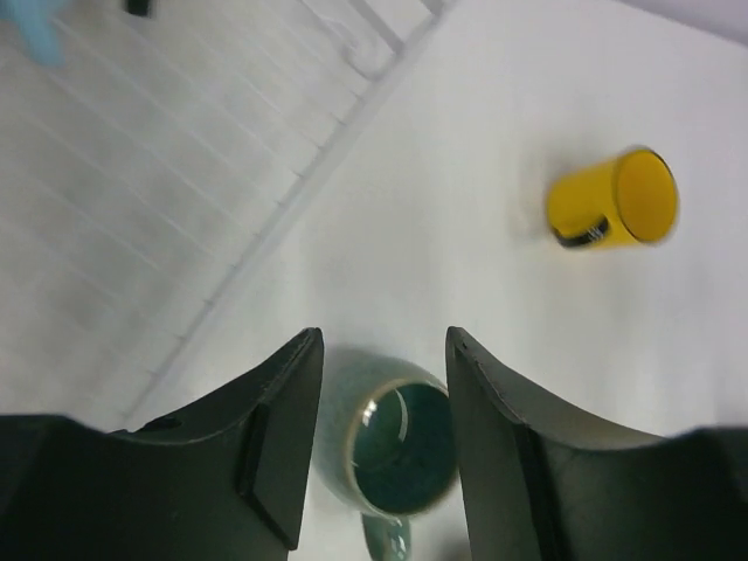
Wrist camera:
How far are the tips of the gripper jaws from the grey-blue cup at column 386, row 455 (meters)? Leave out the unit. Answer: 0.245
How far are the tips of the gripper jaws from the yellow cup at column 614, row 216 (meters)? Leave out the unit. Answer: 0.324
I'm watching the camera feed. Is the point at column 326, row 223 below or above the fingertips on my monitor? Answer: above
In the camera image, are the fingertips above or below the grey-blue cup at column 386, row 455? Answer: above
